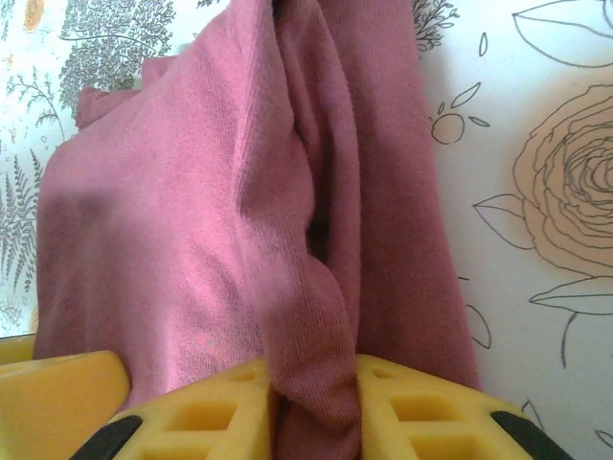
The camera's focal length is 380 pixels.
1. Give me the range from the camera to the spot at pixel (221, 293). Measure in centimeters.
~10.2 cm.
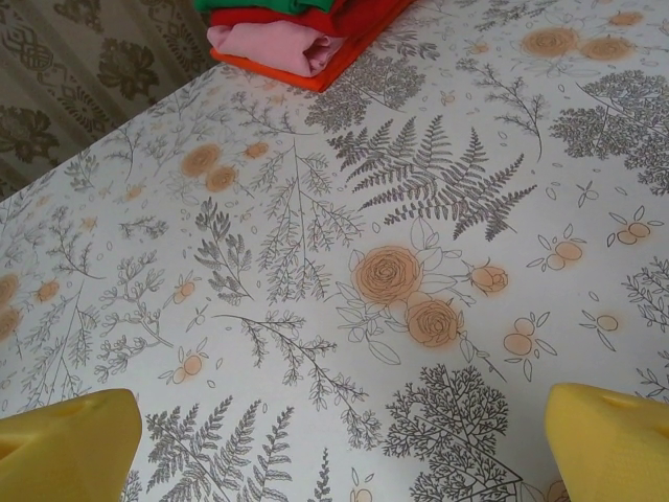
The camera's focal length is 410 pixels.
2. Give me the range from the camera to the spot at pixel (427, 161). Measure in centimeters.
~28.5 cm.
